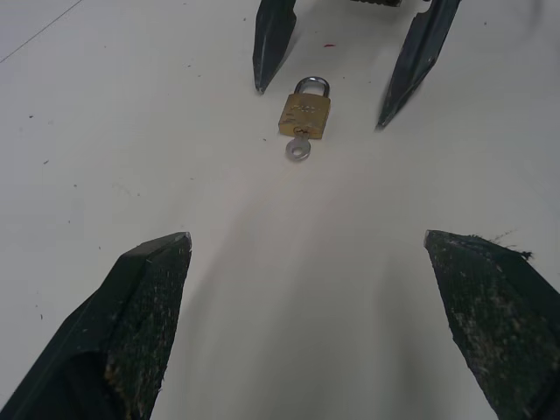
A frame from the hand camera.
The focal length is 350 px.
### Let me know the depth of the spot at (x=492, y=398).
0.072 meters

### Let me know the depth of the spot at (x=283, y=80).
0.205 meters

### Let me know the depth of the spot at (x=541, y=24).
0.201 meters

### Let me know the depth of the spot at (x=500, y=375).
0.069 meters

